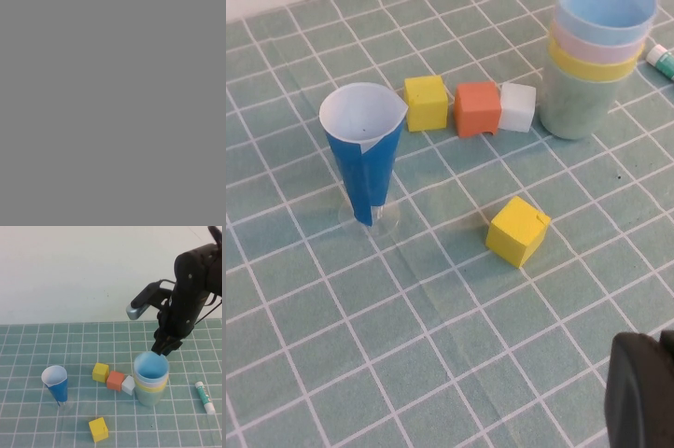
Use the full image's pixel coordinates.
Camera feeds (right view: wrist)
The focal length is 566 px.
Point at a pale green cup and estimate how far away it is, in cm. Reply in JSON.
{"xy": [578, 105], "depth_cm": 49.4}
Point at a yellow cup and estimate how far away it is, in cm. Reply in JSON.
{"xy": [593, 67], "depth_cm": 45.4}
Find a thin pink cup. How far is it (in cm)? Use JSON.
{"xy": [599, 47], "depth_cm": 43.8}
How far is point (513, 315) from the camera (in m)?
0.446
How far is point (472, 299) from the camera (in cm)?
45.1
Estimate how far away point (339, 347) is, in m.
0.424
